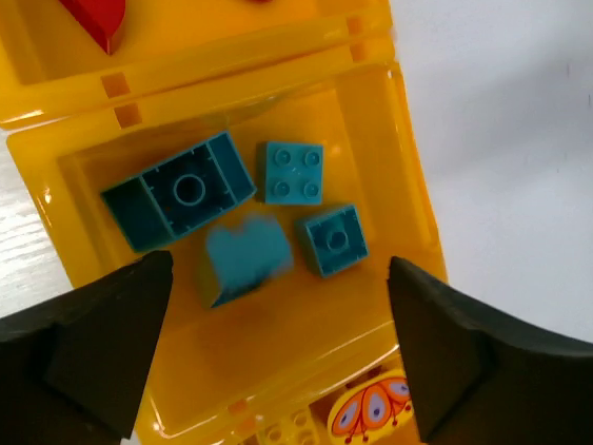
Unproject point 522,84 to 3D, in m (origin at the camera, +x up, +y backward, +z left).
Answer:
(0.101, -0.302, -0.167)

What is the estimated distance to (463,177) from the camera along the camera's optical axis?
0.949 feet

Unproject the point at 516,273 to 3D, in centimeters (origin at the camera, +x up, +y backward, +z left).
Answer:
(-4.0, -32.3, -17.2)

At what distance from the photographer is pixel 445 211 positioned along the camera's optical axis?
0.937ft

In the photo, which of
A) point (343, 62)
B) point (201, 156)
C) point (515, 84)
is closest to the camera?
point (343, 62)

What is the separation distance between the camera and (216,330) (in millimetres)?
207

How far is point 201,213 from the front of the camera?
7.01 inches

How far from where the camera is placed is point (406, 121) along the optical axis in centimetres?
21.2

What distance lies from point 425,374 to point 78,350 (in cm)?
8.4

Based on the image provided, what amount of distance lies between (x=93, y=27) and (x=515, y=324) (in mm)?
186

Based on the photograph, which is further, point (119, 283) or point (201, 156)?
point (201, 156)

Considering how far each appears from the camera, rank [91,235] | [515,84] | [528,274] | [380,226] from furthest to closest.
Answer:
[528,274] → [515,84] → [380,226] → [91,235]

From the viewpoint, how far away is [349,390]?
0.229m

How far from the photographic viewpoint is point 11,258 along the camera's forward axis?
0.611 feet

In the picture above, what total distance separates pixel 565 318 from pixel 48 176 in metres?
0.395

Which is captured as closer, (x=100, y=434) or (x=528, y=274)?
(x=100, y=434)

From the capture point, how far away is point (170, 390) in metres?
0.154

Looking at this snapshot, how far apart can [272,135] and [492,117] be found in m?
0.170

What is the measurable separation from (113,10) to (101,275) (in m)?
0.106

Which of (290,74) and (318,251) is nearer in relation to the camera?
(290,74)

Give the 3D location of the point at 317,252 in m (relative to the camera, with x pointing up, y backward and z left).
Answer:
(-0.016, -0.222, -0.011)

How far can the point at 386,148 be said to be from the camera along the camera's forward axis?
22.4cm

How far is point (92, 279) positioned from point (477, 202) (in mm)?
258
